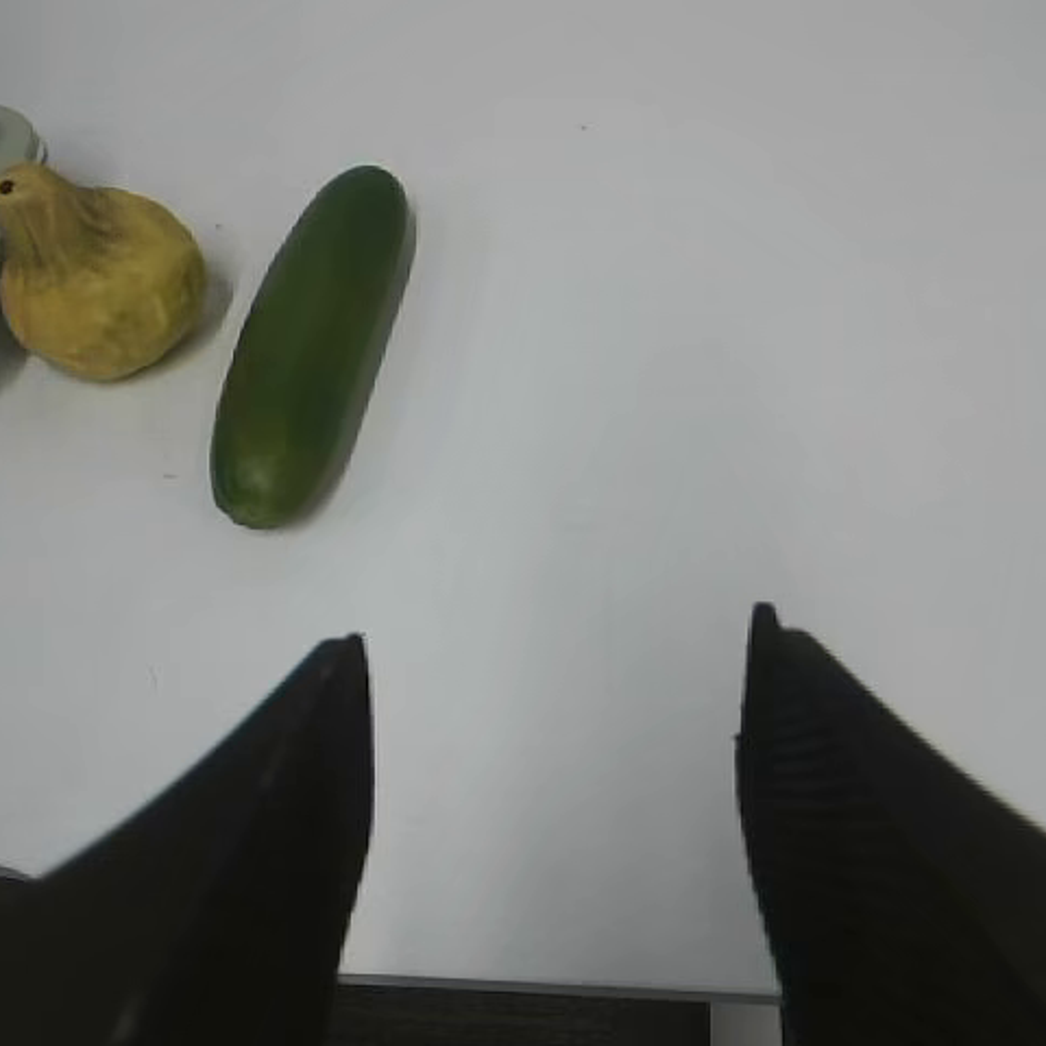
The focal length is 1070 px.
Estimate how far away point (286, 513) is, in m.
0.381
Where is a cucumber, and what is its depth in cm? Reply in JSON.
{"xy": [314, 341], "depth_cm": 40.2}
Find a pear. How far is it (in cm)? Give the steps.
Position in the image: (96, 271)
Edges: (59, 366), (117, 188)
Size in the image = √((117 − 59)² + (366 − 188)²) = 187 px
True size ≈ 7.1 cm
Distance = focal length × true size / size in the image = 1070 × 7.1 / 187 = 40.6 cm
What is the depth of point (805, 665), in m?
0.107
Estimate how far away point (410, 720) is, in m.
0.359
